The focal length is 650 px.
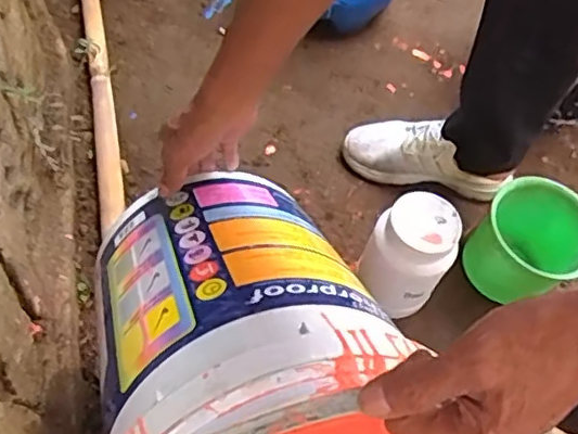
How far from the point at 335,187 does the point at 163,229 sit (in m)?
0.42

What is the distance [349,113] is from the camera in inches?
42.23

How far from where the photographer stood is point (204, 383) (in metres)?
0.42

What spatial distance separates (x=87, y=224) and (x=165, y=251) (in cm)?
38.3

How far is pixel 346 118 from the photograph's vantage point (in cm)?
106.9

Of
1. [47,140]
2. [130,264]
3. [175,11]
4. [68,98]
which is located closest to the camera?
[130,264]

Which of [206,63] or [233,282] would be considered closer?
[233,282]

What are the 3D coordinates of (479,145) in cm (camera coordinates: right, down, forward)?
(25.3, -9.4, 88.2)

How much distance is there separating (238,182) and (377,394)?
0.39 meters

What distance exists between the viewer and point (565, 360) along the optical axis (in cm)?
29.1

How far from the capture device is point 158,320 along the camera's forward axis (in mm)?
513

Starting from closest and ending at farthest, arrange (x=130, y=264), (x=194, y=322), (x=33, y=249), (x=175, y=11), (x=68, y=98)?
1. (x=194, y=322)
2. (x=130, y=264)
3. (x=33, y=249)
4. (x=68, y=98)
5. (x=175, y=11)

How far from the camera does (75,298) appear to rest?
2.751 feet

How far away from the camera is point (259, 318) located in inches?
18.75

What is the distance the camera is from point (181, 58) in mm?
1098

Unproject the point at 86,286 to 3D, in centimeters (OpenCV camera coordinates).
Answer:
(-27.7, 9.6, 87.7)

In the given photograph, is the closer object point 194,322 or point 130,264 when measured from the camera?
point 194,322

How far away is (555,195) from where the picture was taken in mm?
886

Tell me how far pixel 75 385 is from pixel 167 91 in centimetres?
50.7

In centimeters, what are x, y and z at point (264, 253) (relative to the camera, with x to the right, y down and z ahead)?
(-2.1, 3.1, 55.4)

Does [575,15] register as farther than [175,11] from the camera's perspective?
No

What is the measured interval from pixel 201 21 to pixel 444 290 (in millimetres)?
651

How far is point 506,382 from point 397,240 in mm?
476
